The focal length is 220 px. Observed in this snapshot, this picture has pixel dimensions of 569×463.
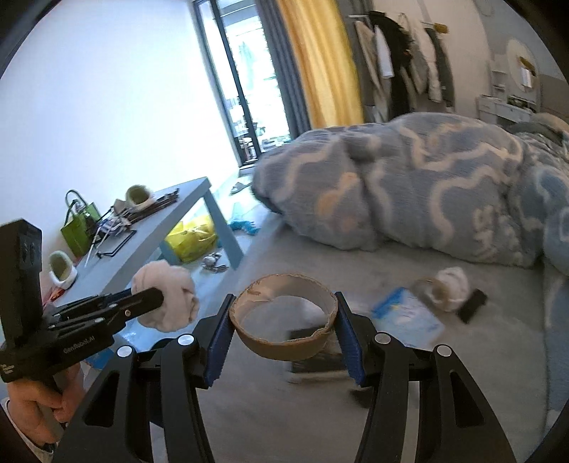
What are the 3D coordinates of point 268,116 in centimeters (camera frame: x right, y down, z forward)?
(-16.4, -130.7, 203.8)

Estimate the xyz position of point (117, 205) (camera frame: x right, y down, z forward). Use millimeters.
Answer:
(-754, -157, 769)

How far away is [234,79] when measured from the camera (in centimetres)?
174.6

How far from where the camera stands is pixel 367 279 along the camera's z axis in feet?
0.873

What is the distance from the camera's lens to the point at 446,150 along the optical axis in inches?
9.51

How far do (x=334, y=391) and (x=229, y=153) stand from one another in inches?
91.71

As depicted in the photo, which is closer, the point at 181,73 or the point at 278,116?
the point at 181,73

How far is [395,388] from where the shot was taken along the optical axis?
0.047 metres

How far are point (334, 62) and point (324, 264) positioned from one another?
5.943 ft

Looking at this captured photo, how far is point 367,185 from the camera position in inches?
10.74

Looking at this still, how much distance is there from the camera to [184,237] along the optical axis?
3.777 feet

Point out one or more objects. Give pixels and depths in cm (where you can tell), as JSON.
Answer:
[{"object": "blue-white packet", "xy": [405, 317], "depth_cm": 19.2}, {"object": "brown cardboard tape ring", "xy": [285, 321]}, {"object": "dark wrapper", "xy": [313, 349], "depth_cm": 9.9}, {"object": "grey-blue side table", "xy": [160, 242]}, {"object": "yellow bag", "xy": [192, 239], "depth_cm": 116.6}, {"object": "bunched blue patterned blanket", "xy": [427, 185], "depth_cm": 23.8}]

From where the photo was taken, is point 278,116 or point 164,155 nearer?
point 164,155

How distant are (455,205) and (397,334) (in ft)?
0.583

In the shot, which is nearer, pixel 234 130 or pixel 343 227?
pixel 343 227

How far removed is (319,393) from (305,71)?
195.2 centimetres

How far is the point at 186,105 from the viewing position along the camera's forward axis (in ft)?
4.624

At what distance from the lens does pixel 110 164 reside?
2.662ft
